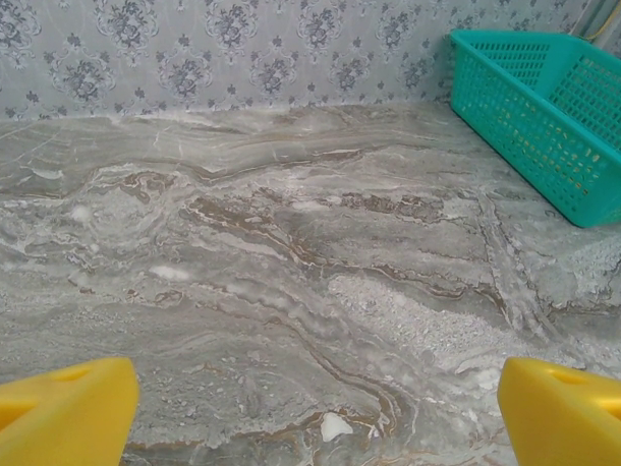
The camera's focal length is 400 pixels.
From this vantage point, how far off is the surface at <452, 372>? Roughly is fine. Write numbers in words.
twelve inches
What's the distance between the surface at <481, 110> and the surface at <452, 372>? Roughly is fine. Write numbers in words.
fifteen inches
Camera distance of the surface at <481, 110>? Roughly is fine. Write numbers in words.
twenty-two inches
